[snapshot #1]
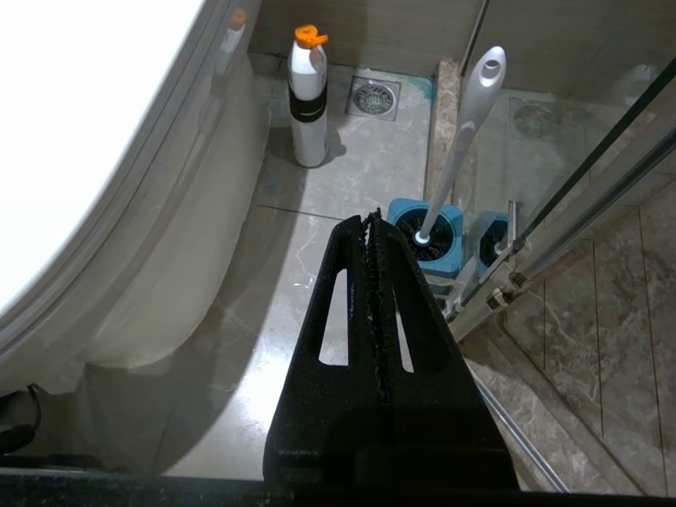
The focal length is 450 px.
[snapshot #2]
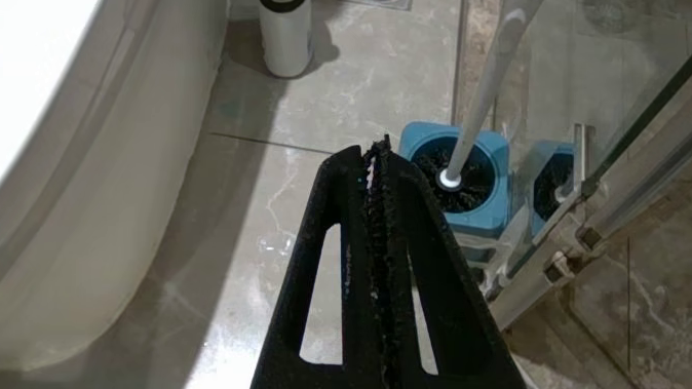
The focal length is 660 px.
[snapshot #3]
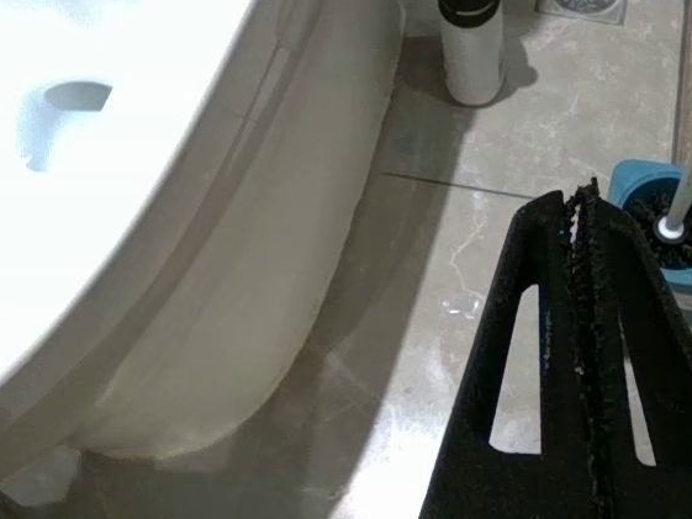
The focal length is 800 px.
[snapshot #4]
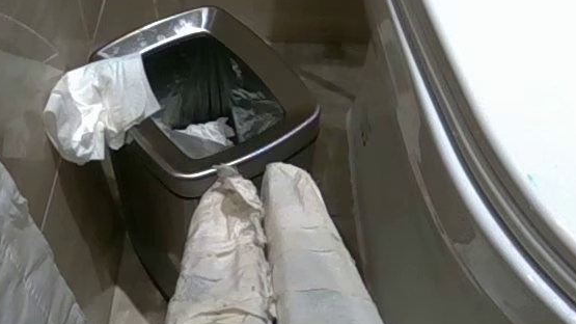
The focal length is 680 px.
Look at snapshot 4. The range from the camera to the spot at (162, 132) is 649mm.
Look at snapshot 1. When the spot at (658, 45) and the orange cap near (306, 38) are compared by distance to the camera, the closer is the spot at (658, 45).
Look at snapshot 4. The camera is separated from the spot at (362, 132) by 945mm.
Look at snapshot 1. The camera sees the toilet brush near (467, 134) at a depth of 411mm.
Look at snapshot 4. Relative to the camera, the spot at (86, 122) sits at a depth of 629mm.
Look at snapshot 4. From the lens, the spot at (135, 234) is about 795mm away.
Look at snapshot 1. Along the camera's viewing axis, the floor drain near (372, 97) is 898mm out.
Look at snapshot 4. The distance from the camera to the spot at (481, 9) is 509mm.
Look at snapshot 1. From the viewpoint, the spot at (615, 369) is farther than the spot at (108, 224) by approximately 354mm.
